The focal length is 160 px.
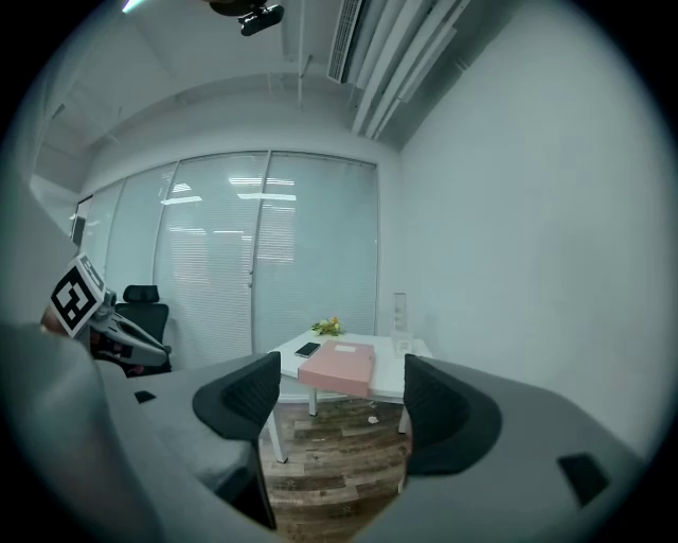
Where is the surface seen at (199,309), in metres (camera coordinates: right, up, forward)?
(-1.209, -0.316, 1.104)

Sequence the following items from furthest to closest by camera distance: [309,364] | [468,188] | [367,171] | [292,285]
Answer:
[367,171], [292,285], [468,188], [309,364]

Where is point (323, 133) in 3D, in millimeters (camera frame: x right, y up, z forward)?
(-179, 1571, 1459)

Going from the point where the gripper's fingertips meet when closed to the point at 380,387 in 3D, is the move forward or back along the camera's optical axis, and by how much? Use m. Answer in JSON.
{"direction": "forward", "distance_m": 0.365}

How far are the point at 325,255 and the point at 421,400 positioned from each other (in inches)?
52.98

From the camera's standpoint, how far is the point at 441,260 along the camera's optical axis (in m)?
1.029

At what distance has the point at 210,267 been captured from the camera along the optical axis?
1154mm

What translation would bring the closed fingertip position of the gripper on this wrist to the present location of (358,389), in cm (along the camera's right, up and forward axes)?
(6.6, -31.3, 32.6)

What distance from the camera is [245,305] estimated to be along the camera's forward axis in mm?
1194

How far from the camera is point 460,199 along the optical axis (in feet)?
2.801

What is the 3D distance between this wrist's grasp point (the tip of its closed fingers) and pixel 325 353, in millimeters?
602

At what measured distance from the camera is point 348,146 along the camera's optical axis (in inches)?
58.98

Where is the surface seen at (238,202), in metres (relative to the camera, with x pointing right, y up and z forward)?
(-0.917, 0.643, 1.247)

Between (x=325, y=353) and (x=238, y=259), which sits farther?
(x=238, y=259)

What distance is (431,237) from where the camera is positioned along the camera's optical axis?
113.2cm

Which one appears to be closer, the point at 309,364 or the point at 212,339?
the point at 309,364

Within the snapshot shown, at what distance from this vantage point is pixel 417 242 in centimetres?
130.8

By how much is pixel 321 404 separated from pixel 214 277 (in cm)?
146.4

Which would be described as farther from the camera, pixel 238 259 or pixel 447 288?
pixel 238 259

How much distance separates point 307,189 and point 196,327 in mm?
1617

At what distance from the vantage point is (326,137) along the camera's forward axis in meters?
1.461

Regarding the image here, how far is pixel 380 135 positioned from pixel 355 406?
9.809ft

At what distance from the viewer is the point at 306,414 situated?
105.4 centimetres

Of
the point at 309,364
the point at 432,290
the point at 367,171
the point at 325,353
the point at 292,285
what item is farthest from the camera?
the point at 367,171

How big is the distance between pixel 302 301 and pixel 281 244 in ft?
1.709

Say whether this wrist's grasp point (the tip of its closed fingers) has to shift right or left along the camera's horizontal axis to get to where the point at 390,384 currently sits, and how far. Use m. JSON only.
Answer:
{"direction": "right", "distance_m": 0.188}

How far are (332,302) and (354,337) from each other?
421 mm
